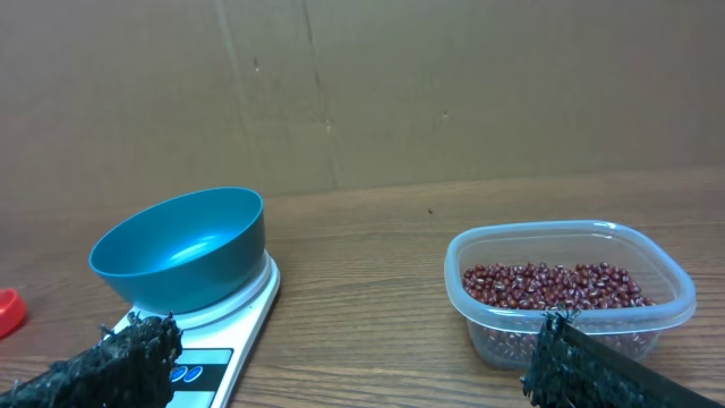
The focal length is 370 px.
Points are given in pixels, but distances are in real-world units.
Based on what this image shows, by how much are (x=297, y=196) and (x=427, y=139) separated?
9.67 inches

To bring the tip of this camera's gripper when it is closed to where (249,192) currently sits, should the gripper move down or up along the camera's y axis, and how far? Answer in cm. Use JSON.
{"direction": "up", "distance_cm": 4.7}

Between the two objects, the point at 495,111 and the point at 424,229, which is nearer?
the point at 424,229

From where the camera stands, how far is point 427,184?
613 mm

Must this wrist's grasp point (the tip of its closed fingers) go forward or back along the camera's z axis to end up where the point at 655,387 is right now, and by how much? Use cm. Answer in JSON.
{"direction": "back", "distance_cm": 3.4}

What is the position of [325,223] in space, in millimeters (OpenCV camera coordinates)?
(-50, 32, 544)

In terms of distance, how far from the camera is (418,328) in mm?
336

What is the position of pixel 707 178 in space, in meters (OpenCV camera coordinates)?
(0.473, -0.033, 0.495)

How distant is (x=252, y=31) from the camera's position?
0.562m

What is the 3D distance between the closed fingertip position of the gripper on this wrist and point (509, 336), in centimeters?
19.2

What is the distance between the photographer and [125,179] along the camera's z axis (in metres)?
0.714

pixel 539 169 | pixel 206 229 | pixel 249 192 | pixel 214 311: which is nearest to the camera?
pixel 214 311

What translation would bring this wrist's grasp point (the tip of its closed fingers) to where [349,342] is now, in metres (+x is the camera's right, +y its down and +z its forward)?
(-0.009, 0.093, 0.239)

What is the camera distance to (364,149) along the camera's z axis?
0.611m

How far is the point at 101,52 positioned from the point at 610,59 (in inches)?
31.02

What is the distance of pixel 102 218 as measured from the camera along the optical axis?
702mm

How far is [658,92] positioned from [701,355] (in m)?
0.387

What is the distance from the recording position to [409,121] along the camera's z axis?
0.579 meters

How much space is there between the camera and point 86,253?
0.577 metres

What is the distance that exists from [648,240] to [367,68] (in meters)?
0.418

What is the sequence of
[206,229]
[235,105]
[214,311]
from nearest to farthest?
1. [214,311]
2. [206,229]
3. [235,105]

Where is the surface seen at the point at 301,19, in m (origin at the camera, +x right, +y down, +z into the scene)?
(-0.086, -0.271, 0.543)

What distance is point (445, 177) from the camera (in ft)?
1.990

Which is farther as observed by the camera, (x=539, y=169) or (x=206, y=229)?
(x=539, y=169)

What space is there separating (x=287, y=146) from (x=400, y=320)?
0.387 meters

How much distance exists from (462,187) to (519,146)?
0.105m

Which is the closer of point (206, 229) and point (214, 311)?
point (214, 311)
